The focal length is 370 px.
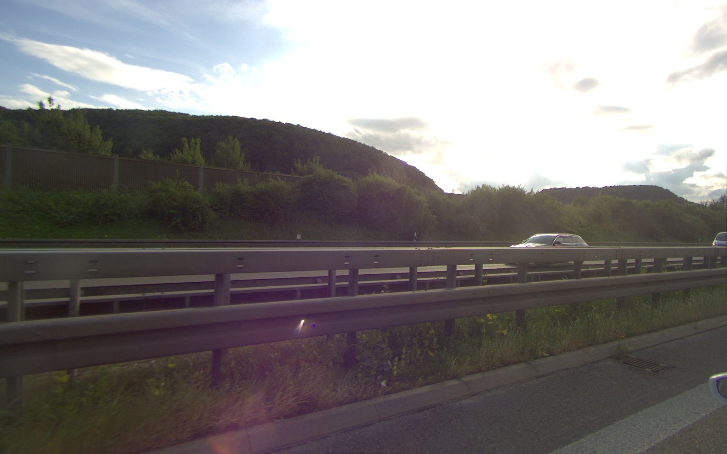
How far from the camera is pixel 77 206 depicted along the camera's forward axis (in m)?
20.6

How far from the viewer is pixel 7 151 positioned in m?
21.0

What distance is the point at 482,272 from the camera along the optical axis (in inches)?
254

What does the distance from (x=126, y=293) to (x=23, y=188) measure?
886 inches

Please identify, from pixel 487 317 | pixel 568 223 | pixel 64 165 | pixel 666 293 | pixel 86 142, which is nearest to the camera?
pixel 487 317

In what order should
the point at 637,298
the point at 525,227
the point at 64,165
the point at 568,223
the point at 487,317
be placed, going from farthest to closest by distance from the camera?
the point at 568,223 → the point at 525,227 → the point at 64,165 → the point at 637,298 → the point at 487,317

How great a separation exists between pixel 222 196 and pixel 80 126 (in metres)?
10.3

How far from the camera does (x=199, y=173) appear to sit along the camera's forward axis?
26.3 metres

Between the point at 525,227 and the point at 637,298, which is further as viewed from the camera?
the point at 525,227

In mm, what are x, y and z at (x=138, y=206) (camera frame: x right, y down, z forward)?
(-13059, -1282, 21356)

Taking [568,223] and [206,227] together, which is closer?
[206,227]

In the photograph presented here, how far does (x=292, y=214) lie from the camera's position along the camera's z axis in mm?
26812

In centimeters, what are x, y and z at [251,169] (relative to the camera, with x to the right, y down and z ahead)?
(-864, -441, 2820)

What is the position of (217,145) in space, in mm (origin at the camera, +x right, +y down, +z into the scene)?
(-11998, -6585, 30097)

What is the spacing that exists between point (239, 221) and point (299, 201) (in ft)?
19.0

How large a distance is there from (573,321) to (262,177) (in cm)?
2627

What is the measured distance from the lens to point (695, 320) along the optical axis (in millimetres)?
6173

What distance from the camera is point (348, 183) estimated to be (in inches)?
1116

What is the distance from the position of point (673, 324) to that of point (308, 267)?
6026mm

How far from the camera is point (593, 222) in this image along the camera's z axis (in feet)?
160

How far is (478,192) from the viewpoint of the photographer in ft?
120

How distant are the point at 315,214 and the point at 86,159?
1447cm

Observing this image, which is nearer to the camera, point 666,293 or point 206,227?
point 666,293
